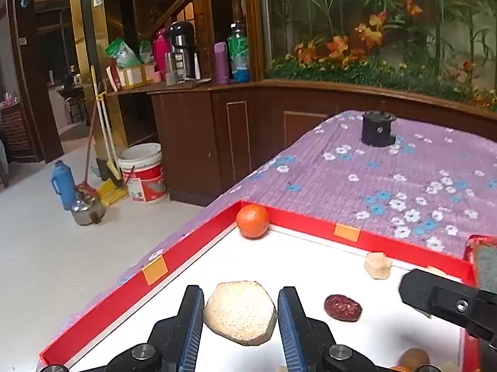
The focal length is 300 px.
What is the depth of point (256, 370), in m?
0.19
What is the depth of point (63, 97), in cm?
388.6
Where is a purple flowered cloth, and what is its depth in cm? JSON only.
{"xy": [415, 178], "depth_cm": 42.1}
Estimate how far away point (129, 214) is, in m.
1.93
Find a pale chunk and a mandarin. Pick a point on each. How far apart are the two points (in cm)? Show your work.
Pale chunk: at (377, 265), depth ~ 25.3 cm
Mandarin: at (252, 222), depth ~ 30.8 cm
Offset in the image plane ~ 11.8 cm
Depth offset = 30.8 - 25.3 = 5.5 cm
Straight-line distance = sqrt(offset in the image plane**2 + depth offset**2) = sqrt(11.8**2 + 5.5**2) = 13.0 cm
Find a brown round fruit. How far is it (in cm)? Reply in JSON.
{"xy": [415, 356], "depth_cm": 16.1}
